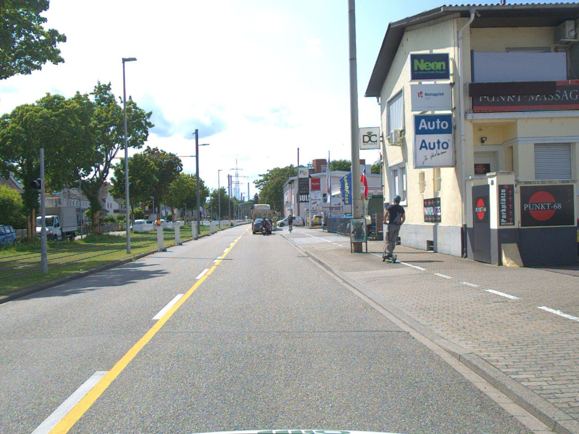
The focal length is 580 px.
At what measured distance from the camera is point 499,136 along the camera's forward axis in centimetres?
1863

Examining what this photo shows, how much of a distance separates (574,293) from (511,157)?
31.9ft

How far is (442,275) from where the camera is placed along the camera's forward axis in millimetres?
13560

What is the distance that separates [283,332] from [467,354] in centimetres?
238

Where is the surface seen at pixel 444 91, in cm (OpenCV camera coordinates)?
(484, -374, 1838)

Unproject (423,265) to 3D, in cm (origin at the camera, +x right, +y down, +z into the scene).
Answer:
(368, 126, 1612)

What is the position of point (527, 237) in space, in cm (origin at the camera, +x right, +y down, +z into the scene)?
(617, 49, 1533)

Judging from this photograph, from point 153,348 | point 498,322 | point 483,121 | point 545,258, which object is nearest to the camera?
point 153,348

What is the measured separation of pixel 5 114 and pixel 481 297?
114 feet

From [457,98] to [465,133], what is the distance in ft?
3.57

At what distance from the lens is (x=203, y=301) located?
10.4 m

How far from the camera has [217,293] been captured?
11631mm

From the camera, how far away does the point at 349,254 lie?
71.8 ft

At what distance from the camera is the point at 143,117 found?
5618 cm

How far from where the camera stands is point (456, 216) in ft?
60.6

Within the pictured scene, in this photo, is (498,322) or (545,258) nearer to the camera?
(498,322)

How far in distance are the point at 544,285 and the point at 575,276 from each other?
1.65 m

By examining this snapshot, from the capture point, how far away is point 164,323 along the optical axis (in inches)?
322

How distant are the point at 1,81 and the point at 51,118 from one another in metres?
12.4

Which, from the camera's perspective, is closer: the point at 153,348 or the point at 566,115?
the point at 153,348

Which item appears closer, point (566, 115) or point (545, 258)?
point (545, 258)

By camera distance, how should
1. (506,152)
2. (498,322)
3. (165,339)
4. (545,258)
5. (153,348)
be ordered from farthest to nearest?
(506,152) > (545,258) > (498,322) > (165,339) > (153,348)

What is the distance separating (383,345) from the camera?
22.4 ft
